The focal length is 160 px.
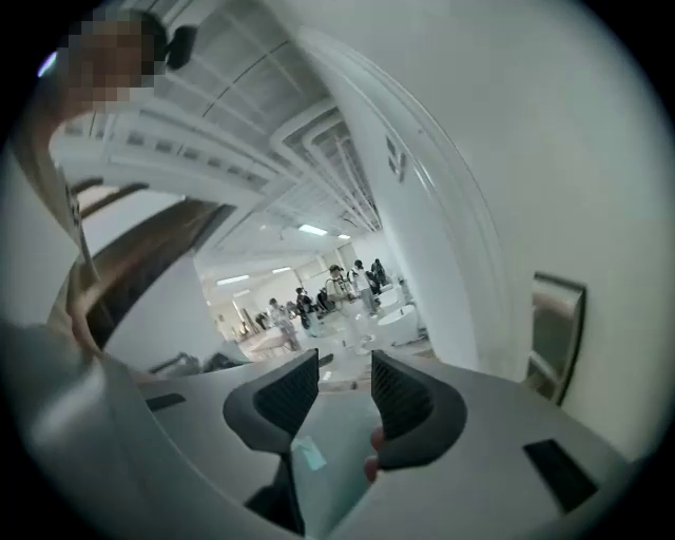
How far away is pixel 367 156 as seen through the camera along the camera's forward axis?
89.6cm

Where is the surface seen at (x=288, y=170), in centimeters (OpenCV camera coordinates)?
(-48.1, -96.1, 129.6)

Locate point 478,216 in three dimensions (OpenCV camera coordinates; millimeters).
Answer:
(201, -83, 182)

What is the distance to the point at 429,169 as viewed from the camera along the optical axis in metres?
0.23

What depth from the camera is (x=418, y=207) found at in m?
0.47

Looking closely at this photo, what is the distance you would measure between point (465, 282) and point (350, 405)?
1661 mm

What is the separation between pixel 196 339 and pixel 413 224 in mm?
2687

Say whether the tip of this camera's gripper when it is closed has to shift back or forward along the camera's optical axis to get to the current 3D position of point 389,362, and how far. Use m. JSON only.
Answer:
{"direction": "back", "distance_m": 0.026}

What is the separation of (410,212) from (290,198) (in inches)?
83.34

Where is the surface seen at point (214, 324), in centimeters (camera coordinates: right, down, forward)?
(-188.8, 76.6, 197.8)

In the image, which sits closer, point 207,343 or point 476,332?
point 476,332

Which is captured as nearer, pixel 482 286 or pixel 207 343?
pixel 482 286

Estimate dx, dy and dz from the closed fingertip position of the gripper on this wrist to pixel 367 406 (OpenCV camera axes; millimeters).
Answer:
(264, 1199, 1125)

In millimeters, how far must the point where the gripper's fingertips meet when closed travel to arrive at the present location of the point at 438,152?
302

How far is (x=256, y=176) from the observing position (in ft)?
4.85

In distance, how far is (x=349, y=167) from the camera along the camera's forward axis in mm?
1475

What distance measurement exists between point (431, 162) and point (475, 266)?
0.624ft

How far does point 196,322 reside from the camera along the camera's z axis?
172.6cm

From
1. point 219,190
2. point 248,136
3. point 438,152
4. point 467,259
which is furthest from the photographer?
point 219,190

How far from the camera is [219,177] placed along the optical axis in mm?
1086

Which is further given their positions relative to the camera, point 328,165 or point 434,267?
point 328,165

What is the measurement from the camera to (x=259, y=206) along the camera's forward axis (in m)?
1.69

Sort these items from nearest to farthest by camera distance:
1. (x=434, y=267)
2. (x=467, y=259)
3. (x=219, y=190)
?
(x=467, y=259) < (x=434, y=267) < (x=219, y=190)

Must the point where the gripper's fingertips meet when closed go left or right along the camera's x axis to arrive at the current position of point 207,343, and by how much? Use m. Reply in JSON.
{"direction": "left", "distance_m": 1.850}

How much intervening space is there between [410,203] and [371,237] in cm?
409.3

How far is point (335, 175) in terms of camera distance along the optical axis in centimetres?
160.3

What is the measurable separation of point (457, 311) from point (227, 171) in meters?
2.02
